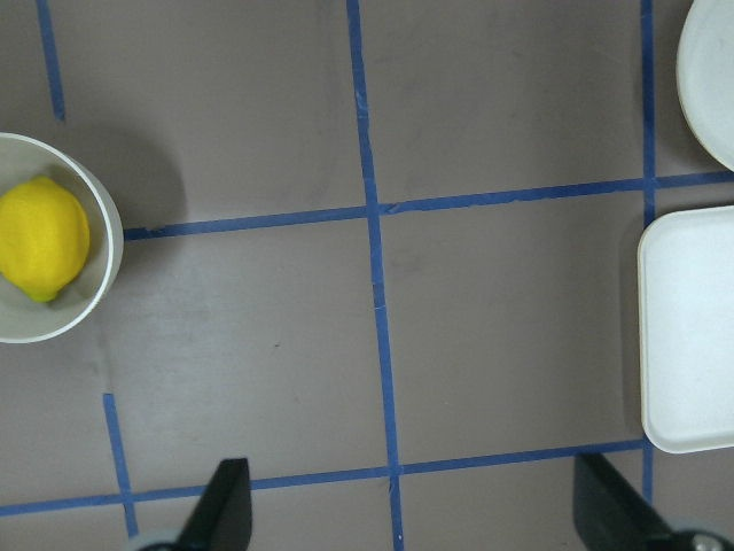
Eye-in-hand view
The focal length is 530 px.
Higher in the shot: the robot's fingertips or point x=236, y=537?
the robot's fingertips
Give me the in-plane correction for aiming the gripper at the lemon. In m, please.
left 0.250 m, then up 0.068 m
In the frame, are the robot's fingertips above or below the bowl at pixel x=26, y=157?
below
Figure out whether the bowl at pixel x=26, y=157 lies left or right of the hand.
left
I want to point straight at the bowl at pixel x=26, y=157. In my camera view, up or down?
up
